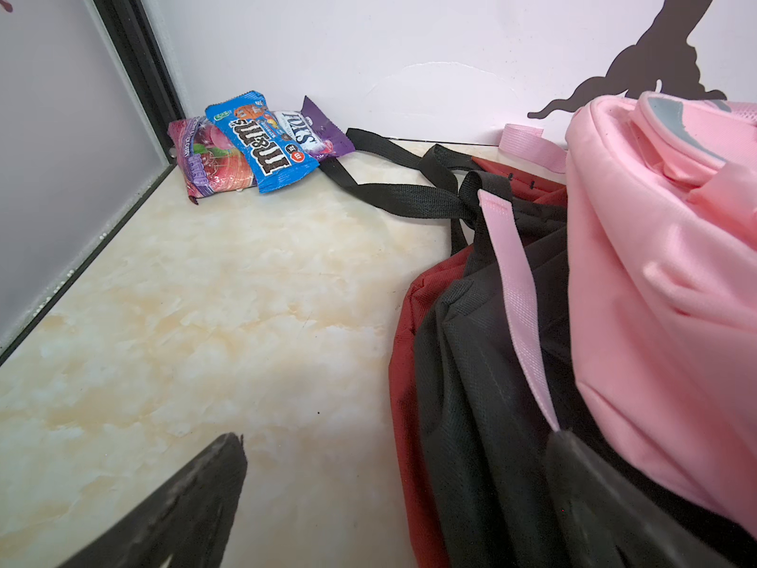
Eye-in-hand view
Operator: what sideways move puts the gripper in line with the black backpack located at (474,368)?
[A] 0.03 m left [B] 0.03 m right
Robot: [B]
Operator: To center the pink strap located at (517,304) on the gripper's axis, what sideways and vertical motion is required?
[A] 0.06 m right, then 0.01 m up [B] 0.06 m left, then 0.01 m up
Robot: [A]
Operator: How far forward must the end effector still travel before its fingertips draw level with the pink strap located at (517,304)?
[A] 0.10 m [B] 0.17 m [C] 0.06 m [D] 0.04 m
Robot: [C]
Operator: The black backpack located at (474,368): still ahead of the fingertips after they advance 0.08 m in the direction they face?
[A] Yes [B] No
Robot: [B]
